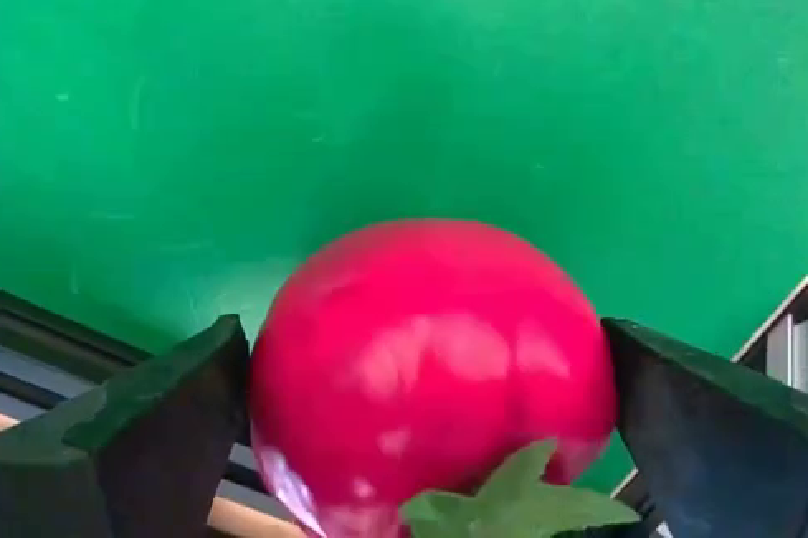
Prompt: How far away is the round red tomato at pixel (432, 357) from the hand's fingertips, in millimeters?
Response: 28 mm

